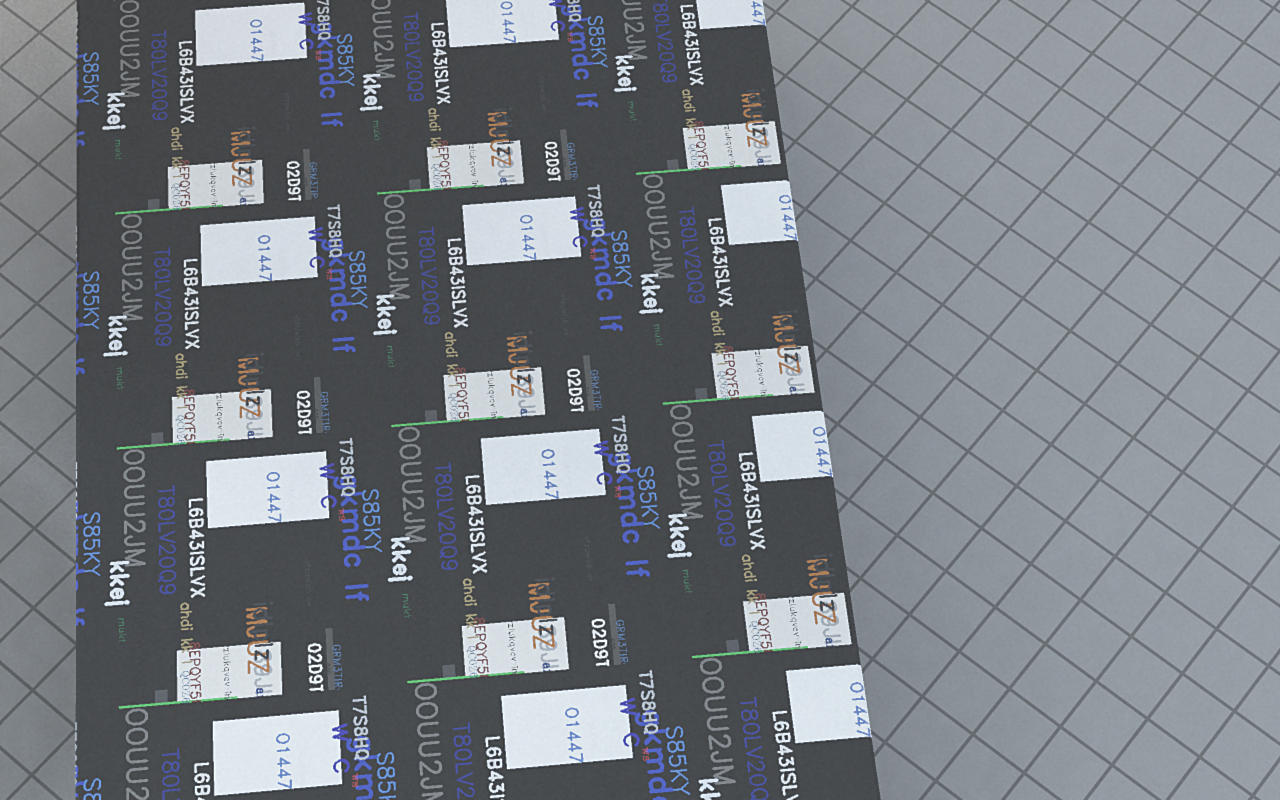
Along the viewing direction, how far away is the point at (473,488)? Spell it out.
Answer: Fifty-one centimetres.
distance camera the point at (827,460)
Spell it out.
Answer: Fifty-two centimetres.
How far into the scene is the point at (658,203), counting from the camera? Spell it out.
Answer: Fifty-four centimetres.
Tell me how far into the scene the point at (678,358) sits, measured from the camera. Spell it out.
Answer: Fifty-three centimetres.
